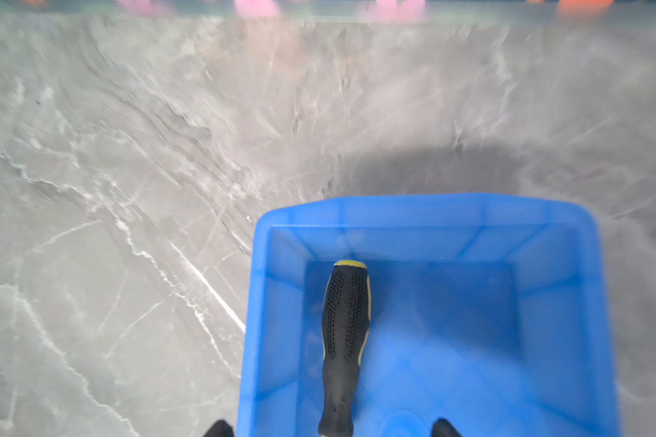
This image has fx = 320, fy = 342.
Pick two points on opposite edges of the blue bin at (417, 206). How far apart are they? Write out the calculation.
Real span ~ 13.3 cm
Opposite edges: (242, 369), (615, 369)
Apparent span = 615 - 242 = 373 px
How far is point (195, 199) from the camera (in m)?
0.223
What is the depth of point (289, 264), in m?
0.163
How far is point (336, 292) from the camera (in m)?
0.161
